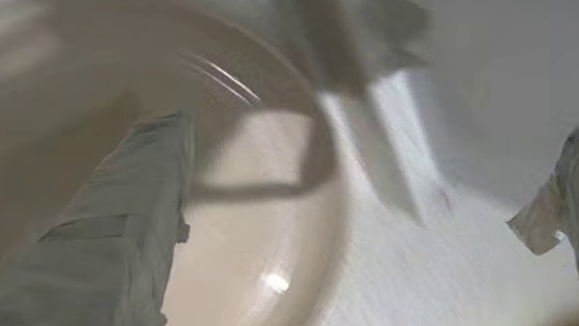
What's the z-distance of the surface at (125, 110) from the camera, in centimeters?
25.4 centimeters
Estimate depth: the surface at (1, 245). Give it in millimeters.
246 millimeters
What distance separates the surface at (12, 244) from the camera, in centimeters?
24.8 centimeters
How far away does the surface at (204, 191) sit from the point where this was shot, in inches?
11.0 inches
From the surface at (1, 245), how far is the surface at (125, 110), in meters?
0.076 meters
